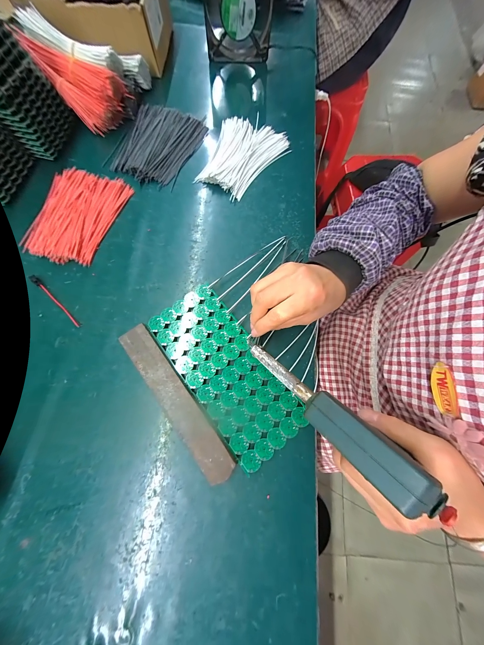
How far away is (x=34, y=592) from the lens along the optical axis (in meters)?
0.199

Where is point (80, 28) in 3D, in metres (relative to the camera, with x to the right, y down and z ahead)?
(-0.287, -0.524, 0.366)

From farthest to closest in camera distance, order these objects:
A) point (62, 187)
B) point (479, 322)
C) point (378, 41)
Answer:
1. point (378, 41)
2. point (62, 187)
3. point (479, 322)

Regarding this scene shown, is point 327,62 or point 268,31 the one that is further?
point 327,62

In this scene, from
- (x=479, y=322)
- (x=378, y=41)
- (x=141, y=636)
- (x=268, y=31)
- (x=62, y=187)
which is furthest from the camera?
(x=378, y=41)

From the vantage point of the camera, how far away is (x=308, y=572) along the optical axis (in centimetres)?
21.2

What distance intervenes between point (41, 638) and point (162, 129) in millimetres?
655

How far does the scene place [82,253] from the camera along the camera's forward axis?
0.974 feet

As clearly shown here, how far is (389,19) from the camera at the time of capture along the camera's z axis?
2.085 ft

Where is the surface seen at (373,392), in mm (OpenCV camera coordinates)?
(183, 98, 287)

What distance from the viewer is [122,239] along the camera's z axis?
31.2cm

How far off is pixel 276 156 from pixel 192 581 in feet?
1.887

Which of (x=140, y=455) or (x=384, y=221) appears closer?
(x=140, y=455)

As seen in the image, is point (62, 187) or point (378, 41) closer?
point (62, 187)

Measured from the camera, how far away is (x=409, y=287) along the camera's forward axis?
302 mm

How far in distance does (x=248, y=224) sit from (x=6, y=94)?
0.366 meters

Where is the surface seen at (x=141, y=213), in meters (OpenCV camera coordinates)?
(-0.159, -0.172, 0.324)

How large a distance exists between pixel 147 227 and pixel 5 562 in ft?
1.356

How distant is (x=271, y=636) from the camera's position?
0.195 meters

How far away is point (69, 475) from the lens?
0.227 metres

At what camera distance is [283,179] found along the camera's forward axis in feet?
1.126

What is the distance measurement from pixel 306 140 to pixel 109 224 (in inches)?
14.42

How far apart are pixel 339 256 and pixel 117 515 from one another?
38.1cm
